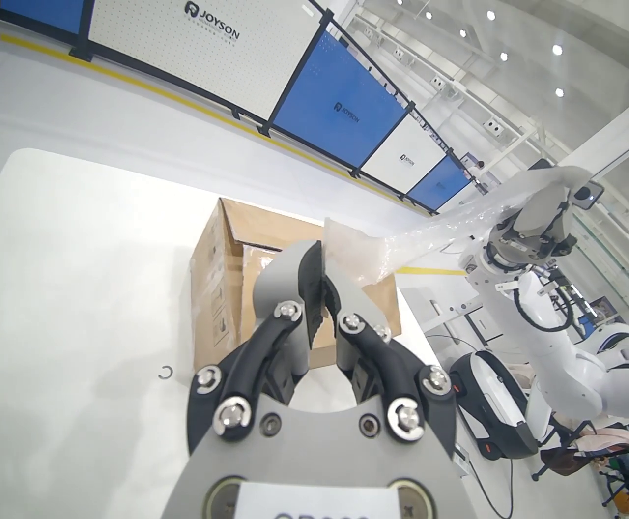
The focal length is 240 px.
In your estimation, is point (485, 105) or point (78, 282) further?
point (485, 105)

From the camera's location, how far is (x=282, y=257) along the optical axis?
0.110m

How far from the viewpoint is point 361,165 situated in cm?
341.5

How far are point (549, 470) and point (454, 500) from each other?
348.1 cm

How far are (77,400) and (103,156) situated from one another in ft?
4.827

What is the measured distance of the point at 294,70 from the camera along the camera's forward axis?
6.834 feet

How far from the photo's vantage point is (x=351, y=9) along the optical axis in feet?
13.631

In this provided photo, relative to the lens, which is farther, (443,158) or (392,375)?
(443,158)

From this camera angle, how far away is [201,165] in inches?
63.79

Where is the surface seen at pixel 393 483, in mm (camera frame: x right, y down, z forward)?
(16, 50, 49)

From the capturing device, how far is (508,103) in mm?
4629

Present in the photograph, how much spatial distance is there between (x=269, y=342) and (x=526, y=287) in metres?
0.431

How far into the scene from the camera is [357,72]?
2.288 m

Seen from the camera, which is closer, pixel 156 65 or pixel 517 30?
pixel 156 65

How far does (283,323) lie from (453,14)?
675.6cm

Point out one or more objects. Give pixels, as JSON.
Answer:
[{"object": "small ring", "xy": [166, 372]}, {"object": "film", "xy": [344, 245]}]

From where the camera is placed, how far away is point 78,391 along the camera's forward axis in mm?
253

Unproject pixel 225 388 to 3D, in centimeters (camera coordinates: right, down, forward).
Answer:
(-2.8, 3.8, 6.7)
